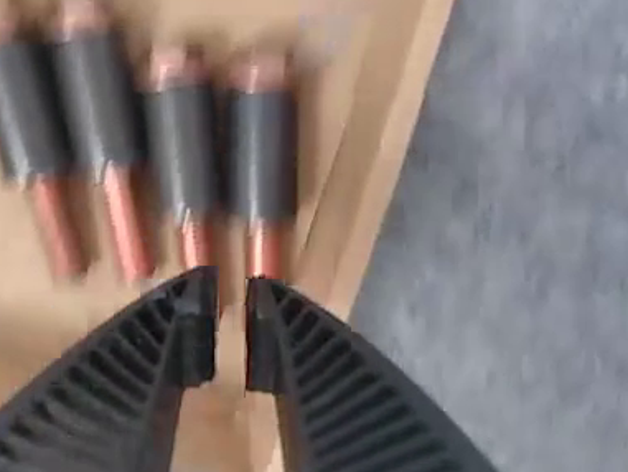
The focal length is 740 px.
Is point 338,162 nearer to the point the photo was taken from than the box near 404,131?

no

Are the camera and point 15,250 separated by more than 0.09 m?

yes

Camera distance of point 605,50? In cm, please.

approx. 20.2 cm

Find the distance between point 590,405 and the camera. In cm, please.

approx. 21.1 cm

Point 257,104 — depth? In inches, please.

approx. 6.7 in

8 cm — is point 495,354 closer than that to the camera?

no

